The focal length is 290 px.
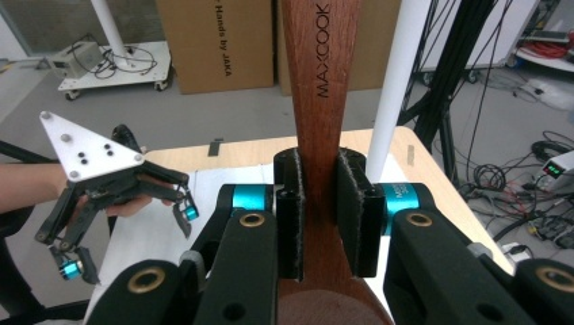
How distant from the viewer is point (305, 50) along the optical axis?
7.9 cm

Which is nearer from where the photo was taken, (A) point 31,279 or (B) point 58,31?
(A) point 31,279

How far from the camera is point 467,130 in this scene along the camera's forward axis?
5.266 ft

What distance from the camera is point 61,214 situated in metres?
0.278

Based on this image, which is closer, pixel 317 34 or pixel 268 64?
pixel 317 34

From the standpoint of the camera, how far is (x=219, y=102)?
185.9 cm

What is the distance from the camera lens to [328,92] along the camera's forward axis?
0.086 meters

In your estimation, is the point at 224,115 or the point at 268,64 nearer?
the point at 224,115

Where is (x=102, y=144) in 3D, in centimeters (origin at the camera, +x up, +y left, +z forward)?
(1.8, 17.6, 27.8)

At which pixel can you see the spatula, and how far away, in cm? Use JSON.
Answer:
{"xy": [318, 87], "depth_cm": 8.5}

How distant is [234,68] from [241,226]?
191.4cm

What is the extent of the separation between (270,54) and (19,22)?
1.986 metres

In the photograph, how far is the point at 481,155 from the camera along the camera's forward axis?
1.464 m

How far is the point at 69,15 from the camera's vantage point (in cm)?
223.1

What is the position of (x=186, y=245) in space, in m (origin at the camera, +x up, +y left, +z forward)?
(-0.123, 0.150, 0.437)

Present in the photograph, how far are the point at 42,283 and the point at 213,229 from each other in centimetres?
137.4

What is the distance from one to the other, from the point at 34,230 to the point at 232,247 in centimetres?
157.3

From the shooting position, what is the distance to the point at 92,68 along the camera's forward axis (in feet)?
6.544
